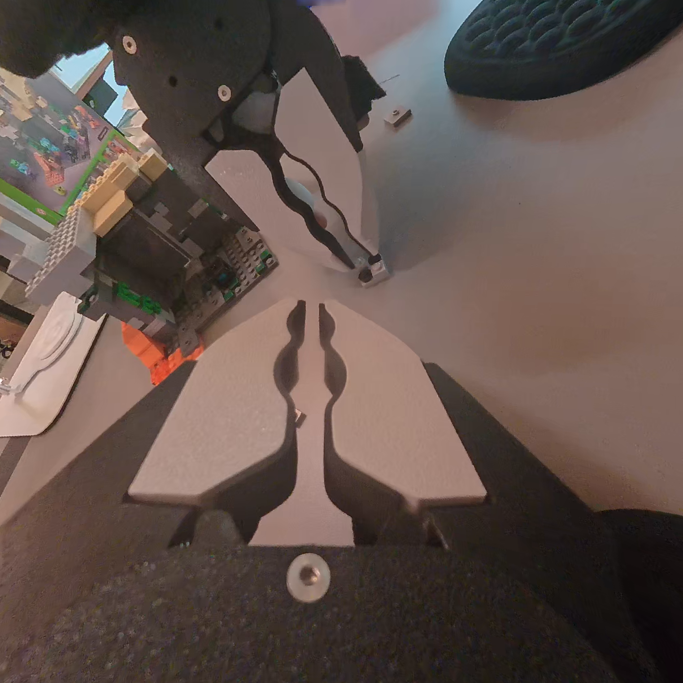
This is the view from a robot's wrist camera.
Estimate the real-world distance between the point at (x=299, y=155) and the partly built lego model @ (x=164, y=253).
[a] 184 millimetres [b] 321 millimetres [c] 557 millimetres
[a]
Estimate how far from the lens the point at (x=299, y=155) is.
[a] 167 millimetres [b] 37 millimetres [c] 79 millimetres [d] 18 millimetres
[a]
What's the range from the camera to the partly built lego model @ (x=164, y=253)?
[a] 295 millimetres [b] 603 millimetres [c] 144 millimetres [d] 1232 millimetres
[a]
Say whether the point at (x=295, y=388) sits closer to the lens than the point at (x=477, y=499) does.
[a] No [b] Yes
[a]
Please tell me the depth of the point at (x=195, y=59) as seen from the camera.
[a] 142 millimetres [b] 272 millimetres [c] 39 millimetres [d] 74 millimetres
[a]
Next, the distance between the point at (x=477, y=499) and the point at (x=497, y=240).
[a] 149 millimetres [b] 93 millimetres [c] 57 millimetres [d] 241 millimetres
[a]
